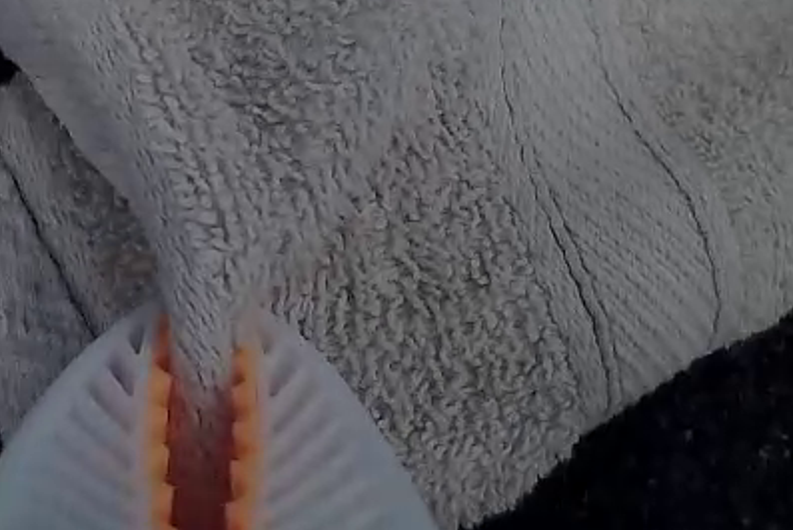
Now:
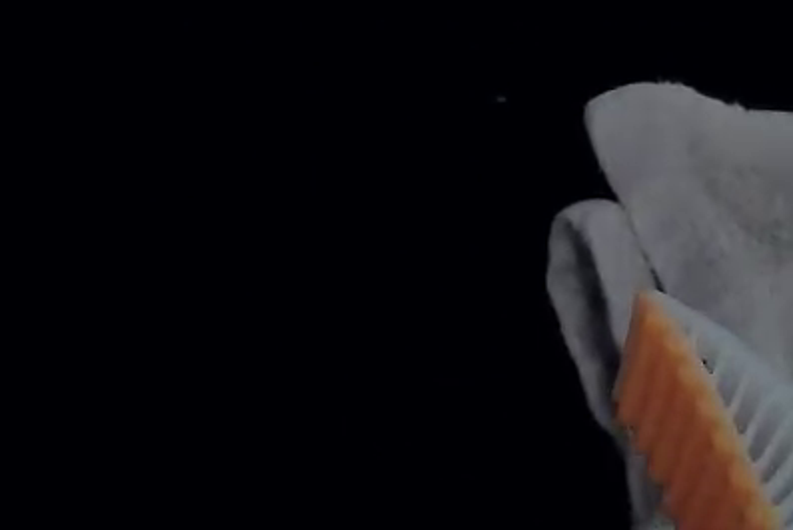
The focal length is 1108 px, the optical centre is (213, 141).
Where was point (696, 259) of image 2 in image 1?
[96, 148]
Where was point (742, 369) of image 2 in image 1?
on the gripper
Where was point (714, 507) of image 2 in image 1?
on the gripper
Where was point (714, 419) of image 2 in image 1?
on the gripper
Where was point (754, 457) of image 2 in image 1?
on the gripper
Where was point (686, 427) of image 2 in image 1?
on the gripper
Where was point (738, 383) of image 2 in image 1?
on the gripper
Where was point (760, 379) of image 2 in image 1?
on the gripper
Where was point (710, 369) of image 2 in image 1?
on the gripper
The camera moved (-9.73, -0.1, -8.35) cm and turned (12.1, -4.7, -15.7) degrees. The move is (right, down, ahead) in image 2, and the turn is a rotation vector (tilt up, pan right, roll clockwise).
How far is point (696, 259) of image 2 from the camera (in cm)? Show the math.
Match in image 1: (96, 148)
Lens distortion: too large to triangulate
Depth ≈ 19.0 cm
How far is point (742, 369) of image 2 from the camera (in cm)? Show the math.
Match in image 1: it moves with the camera, so can't triangulate
Depth ≈ 10.2 cm
